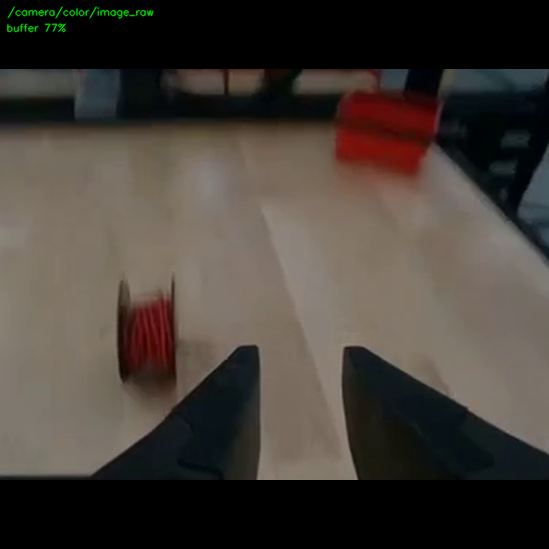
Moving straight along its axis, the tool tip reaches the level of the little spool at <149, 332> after 195 mm.
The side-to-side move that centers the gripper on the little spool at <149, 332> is 78 mm to the left.
